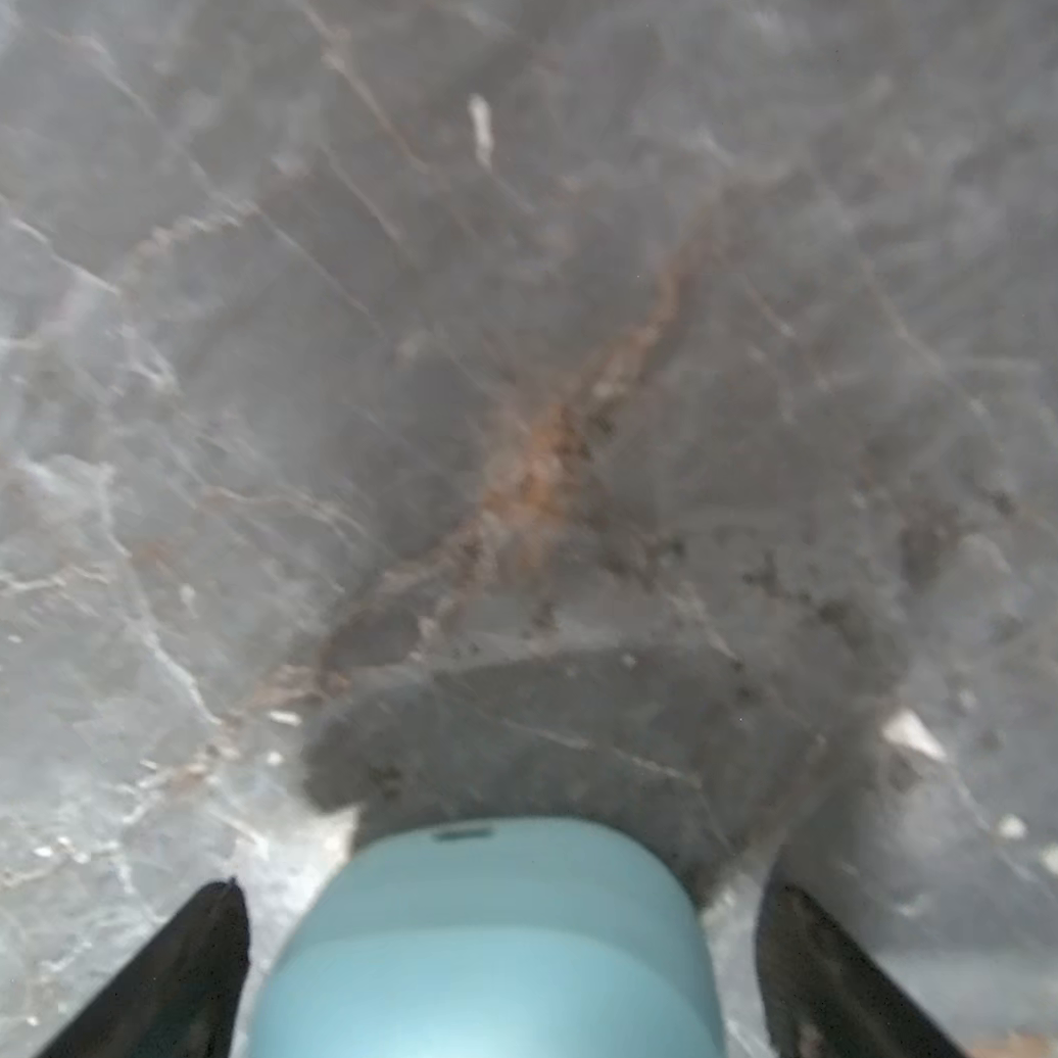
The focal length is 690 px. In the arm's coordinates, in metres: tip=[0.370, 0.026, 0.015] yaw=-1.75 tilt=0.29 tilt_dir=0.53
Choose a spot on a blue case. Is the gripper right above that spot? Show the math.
Blue case: pixel (485, 973)
Going straight down, the gripper lands at: (517, 919)
Offset right in the picture ~ 0.001 m
Offset up in the picture ~ 0.008 m, ignoring height (the point only appears below the landing spot because of the viewpoint)
Picture right, in the arm's axes = (cos(yaw), sin(yaw)) = (cos(-1.75), sin(-1.75)) = (-0.178, -0.984)
Picture up, in the arm's axes = (-sin(yaw), cos(yaw)) = (0.984, -0.178)
Move = offset right * picture right + offset up * picture up = 0.001 * (-0.178, -0.984) + 0.008 * (0.984, -0.178) = (0.008, -0.002) m
Target = tip + move = (0.370, 0.026) + (0.008, -0.002) = (0.378, 0.024) m
Length of the move = sqrt(0.008**2 + (-0.002)**2) = 0.008 m
Lined up (within 0.02 m)? 0.008 < 0.02, so yes
